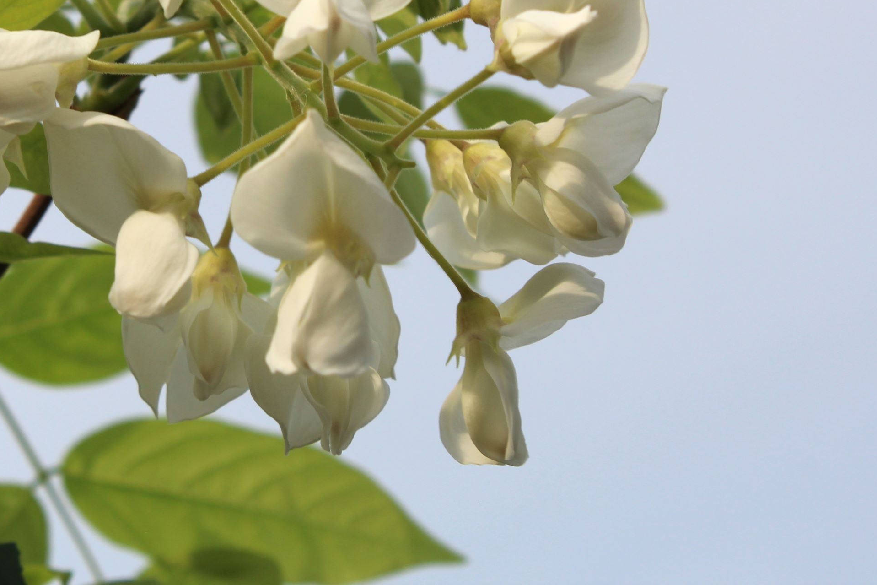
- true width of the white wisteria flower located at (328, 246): 3 cm.
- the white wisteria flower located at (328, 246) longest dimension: 5 cm.
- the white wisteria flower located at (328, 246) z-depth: 30 cm.
